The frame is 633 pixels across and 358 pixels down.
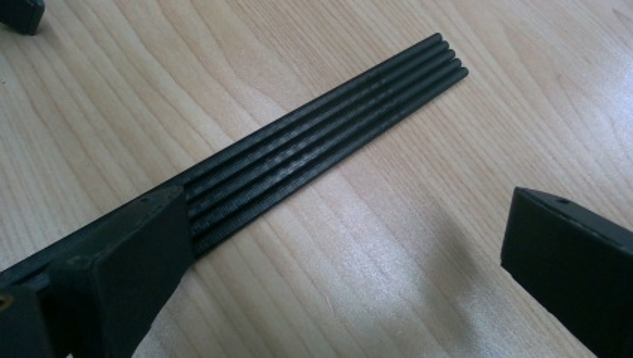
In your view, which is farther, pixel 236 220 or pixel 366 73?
pixel 366 73

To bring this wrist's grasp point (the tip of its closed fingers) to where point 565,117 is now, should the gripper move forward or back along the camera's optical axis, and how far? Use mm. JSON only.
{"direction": "forward", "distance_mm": 18}

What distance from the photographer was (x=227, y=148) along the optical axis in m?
0.111

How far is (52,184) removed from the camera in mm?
105

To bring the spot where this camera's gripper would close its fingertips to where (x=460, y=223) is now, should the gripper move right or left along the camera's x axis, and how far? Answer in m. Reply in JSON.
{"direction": "right", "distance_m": 0.041}

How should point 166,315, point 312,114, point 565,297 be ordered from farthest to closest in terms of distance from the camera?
point 312,114 → point 166,315 → point 565,297

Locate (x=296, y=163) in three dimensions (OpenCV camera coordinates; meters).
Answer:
(-0.007, -0.005, 0.111)

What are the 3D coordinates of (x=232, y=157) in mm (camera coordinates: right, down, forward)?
(-28, -7, 109)

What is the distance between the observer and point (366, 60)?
0.132 metres

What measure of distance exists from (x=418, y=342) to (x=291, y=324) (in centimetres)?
3.9

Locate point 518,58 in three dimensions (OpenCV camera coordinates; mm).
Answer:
(88, -52, 139)

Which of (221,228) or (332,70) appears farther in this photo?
(332,70)

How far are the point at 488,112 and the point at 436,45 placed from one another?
3.5cm

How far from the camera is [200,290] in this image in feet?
0.321

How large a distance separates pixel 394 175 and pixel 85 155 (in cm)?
10.6

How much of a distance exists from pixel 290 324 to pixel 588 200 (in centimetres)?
11.6

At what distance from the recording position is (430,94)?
126 mm

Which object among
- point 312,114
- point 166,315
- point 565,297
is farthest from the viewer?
point 312,114

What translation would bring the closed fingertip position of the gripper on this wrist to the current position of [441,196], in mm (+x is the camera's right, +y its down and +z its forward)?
(35, 0, 2)

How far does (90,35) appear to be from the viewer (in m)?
0.126

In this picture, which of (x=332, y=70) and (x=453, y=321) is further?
(x=332, y=70)

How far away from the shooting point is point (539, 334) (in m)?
0.101

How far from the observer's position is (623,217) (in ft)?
0.383

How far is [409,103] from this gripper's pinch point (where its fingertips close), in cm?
4.6

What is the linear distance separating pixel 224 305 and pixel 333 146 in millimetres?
62

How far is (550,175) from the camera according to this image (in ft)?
0.395

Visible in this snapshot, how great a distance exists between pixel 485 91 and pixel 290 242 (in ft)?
0.326
